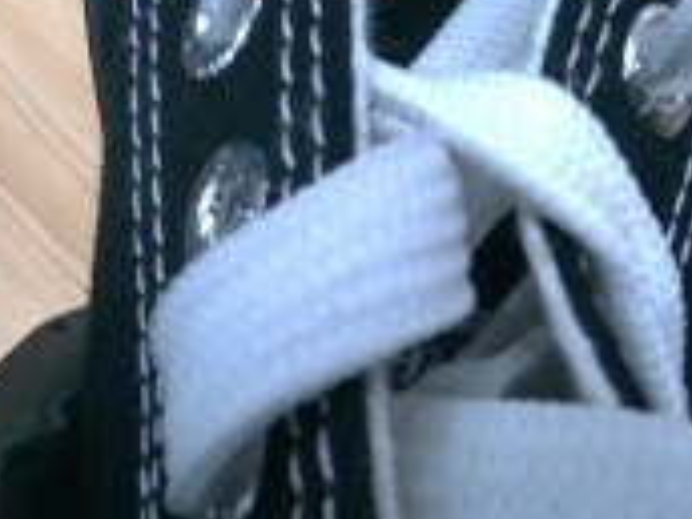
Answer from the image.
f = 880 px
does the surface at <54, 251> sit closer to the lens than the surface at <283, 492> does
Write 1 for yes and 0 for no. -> 0
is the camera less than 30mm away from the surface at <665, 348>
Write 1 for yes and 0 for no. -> 0
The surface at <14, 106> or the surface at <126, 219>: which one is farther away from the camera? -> the surface at <14, 106>
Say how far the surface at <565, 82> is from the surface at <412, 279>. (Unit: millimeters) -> 20mm
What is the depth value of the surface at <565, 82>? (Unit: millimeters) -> 62mm
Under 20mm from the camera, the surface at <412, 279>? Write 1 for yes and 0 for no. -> 0
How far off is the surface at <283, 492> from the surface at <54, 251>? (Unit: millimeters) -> 241mm
